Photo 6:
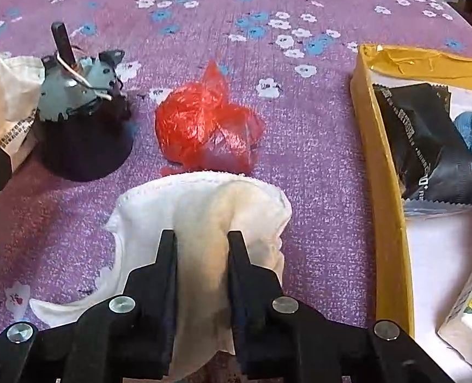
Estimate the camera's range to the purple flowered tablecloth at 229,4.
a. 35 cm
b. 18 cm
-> a
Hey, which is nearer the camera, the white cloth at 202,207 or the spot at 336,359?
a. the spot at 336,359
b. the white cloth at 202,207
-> a
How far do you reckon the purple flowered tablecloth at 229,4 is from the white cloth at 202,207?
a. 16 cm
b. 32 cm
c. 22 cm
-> b
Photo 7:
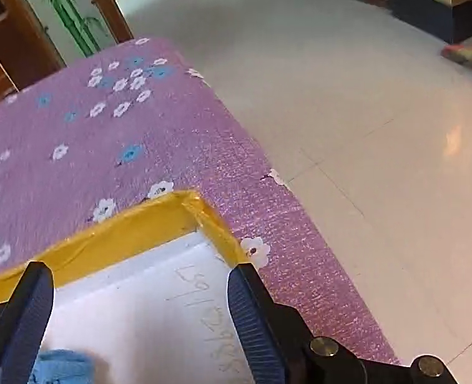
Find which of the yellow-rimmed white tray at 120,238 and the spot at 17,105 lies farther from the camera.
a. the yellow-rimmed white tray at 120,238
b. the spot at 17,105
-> b
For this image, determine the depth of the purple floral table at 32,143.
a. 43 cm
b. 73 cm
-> a
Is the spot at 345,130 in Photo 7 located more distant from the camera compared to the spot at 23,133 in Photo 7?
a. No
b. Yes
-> b
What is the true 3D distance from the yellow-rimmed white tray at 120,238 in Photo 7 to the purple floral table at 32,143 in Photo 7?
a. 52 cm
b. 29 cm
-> b
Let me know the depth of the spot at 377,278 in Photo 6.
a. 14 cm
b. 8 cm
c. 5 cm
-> a
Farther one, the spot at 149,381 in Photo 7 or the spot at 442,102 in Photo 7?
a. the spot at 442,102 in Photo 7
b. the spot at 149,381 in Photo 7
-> a
